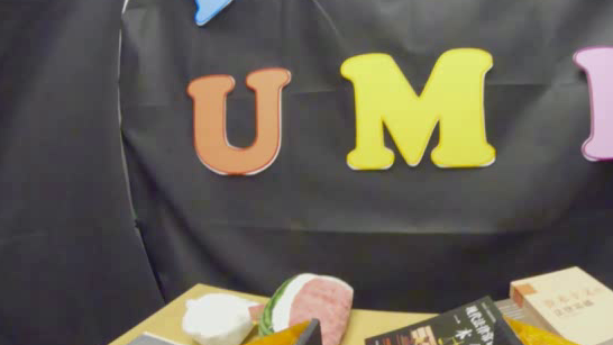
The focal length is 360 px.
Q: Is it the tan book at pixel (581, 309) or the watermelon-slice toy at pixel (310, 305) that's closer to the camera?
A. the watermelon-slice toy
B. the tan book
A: B. the tan book
